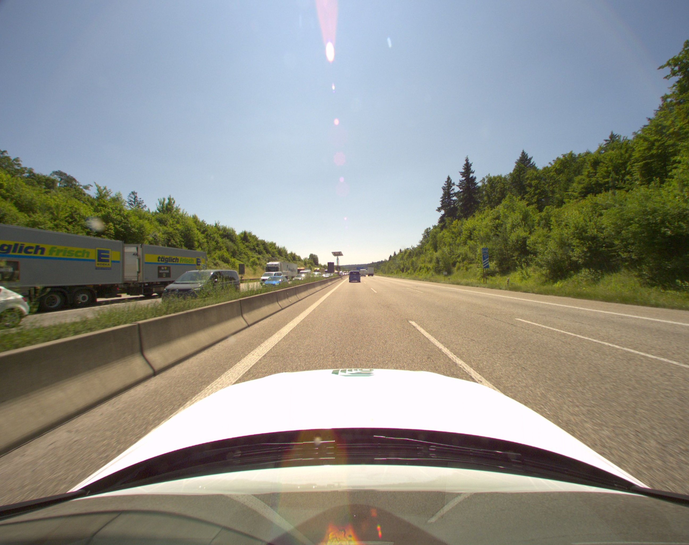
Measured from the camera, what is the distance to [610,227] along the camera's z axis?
18.6 metres

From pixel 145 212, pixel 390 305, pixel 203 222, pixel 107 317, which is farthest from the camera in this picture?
pixel 203 222

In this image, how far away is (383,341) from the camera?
18.4 feet

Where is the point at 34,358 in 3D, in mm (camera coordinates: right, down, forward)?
(-3213, 876, 2633)

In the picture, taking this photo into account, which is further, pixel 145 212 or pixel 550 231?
pixel 145 212

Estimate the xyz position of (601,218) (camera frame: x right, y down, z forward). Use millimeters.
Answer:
(16562, -3372, 16923)

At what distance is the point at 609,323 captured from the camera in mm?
7120

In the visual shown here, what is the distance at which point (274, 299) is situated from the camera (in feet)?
34.6

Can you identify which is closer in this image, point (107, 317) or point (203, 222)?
point (107, 317)

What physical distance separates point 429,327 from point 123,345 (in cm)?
627

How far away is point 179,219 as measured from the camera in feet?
174

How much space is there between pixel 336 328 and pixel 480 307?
270 inches

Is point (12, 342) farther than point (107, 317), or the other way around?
point (107, 317)

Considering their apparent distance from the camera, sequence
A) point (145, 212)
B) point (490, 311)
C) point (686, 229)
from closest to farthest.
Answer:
1. point (490, 311)
2. point (686, 229)
3. point (145, 212)

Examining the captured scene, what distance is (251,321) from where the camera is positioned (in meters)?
7.64

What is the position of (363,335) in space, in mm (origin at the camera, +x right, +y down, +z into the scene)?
(339, 1518, 6186)

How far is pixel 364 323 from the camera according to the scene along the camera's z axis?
763 centimetres

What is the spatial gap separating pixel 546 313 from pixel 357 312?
6689 millimetres

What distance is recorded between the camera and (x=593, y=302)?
12.0 m

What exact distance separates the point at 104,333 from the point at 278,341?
2.90 meters

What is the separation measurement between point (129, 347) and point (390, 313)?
7379 millimetres

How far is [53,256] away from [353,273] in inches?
1269

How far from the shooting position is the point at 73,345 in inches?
118
